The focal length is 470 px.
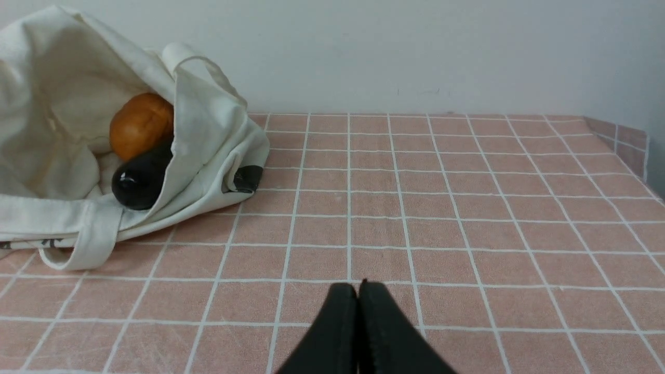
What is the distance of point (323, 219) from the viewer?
42.4 centimetres

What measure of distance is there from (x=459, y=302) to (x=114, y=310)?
0.246m

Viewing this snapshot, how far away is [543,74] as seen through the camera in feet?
1.915

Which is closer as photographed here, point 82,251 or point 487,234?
point 82,251

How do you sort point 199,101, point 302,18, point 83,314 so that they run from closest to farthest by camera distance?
point 83,314 → point 199,101 → point 302,18

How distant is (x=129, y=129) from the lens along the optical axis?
42.5cm

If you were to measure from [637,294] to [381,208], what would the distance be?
0.706 feet

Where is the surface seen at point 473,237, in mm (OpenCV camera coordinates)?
(115, 37, 414)

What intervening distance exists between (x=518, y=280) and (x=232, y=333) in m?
0.221

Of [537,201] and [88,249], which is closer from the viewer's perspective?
[88,249]

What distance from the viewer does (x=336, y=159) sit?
51.1 cm

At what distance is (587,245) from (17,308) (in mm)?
445

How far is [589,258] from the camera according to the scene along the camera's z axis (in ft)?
1.297

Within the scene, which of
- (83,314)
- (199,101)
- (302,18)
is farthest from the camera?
(302,18)

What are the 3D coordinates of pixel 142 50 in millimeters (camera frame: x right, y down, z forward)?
(-167, -121, 394)

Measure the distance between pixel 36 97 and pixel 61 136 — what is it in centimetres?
4.5

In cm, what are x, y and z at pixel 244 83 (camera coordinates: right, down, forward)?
(-11.9, -13.6, 57.3)

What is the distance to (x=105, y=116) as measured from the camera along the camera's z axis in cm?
44.4

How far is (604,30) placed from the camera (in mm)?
550

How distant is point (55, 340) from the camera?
0.306 meters

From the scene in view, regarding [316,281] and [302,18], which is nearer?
[316,281]

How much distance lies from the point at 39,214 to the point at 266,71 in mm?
305

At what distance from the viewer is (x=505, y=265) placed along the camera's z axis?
1.271ft
